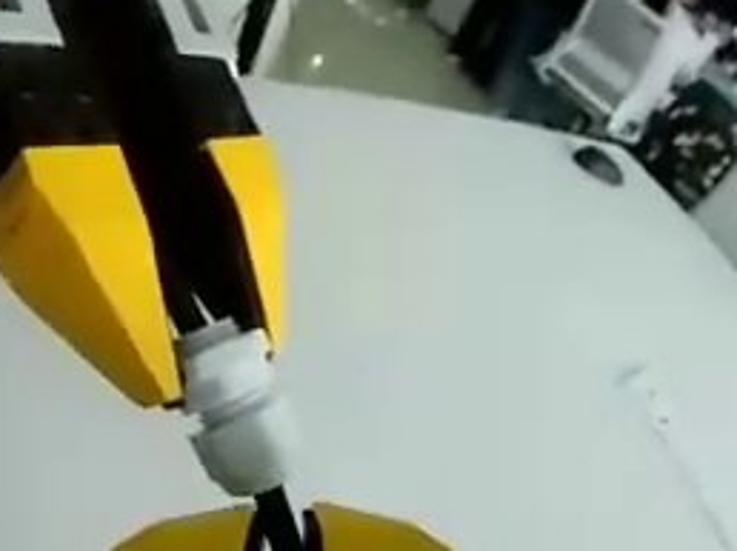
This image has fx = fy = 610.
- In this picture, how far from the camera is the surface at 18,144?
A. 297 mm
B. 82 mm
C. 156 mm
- B
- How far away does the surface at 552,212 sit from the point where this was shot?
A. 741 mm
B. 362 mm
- A
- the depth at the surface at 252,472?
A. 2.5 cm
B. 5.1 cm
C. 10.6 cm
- C
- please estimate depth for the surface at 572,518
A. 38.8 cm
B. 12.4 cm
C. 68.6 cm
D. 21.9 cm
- A
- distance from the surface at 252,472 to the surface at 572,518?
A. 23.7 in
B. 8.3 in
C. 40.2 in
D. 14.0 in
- D
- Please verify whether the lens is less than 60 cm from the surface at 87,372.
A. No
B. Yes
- B
